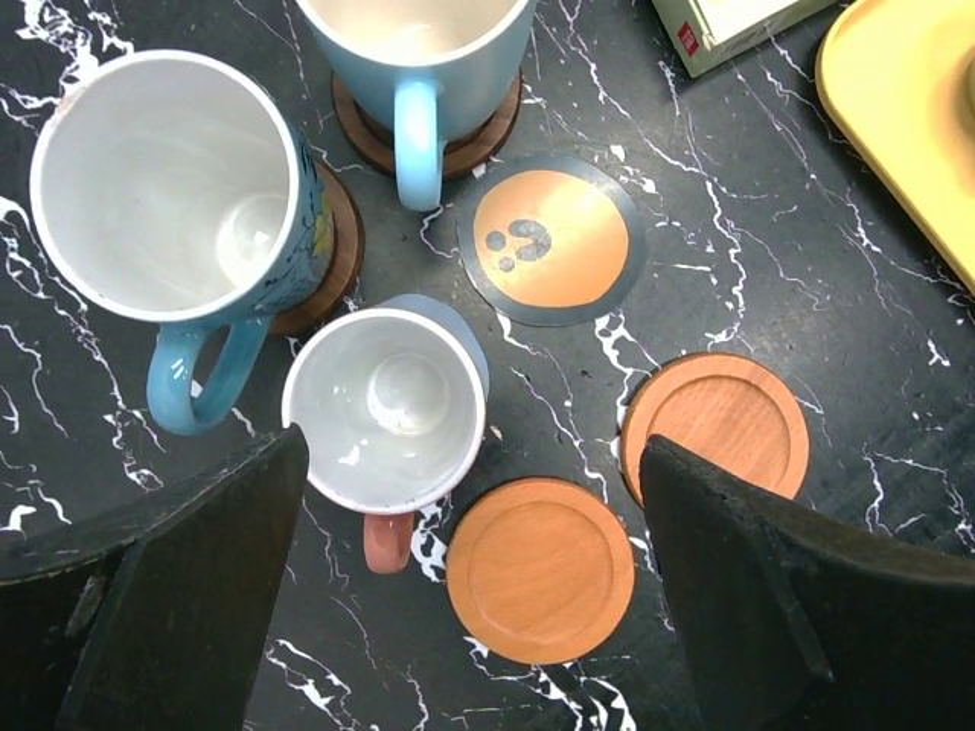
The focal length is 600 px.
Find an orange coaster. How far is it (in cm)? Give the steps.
Position in the image: (540, 556)
Edges: (475, 636), (606, 506)
Size in the image = √((606 - 475)² + (636 - 506)²) = 185 px
Real size ≈ 8.8 cm
Depth = focal length × real size / size in the image = 600 × 8.8 / 185 = 28.5 cm
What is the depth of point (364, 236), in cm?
28.8
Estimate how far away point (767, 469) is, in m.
0.283
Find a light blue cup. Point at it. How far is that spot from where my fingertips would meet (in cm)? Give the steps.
Where the fingertips would meet: pixel (468, 445), depth ≈ 14.9 cm
Light blue cup: pixel (185, 217), depth ≈ 24.9 cm
Ahead = object depth - fingertip depth = 24.9 - 14.9 = 10.0 cm
Right of the fingertips ≈ -12.1 cm
Down from the fingertips ≈ -8.3 cm
Distance = √(ahead² + right² + down²) = √(10.0² + (-12.1)² + (-8.3)²) = 17.8 cm
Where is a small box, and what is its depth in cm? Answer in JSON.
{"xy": [709, 31], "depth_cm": 25.2}
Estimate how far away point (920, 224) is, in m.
0.276
